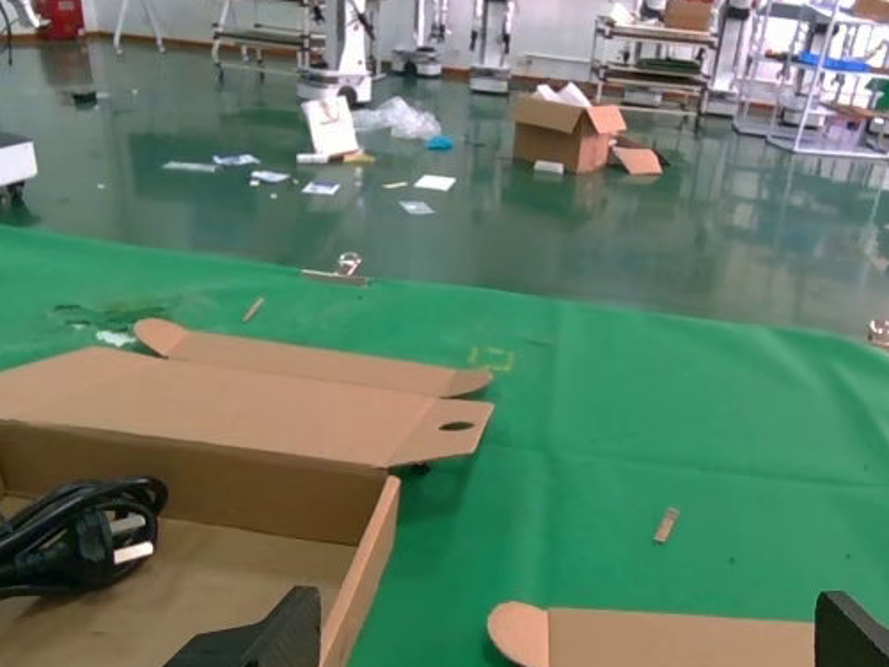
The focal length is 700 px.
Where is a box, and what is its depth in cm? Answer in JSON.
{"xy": [568, 135], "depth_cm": 397.9}
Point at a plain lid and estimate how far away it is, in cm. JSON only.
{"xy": [103, 389], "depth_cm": 46.3}
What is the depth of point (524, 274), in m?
2.821
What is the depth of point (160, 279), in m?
0.701
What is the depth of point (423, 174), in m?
3.824
